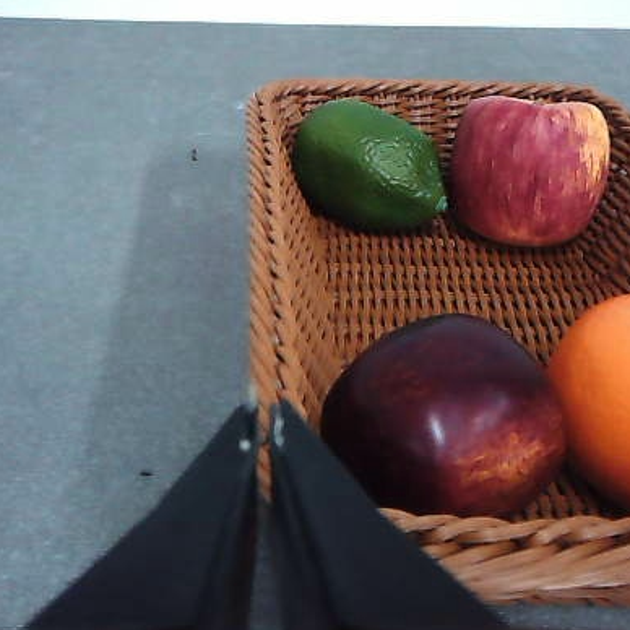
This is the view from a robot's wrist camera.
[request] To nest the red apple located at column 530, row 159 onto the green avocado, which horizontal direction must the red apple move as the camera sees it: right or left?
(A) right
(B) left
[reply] B
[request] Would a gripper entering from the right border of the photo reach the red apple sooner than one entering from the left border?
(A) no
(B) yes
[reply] B
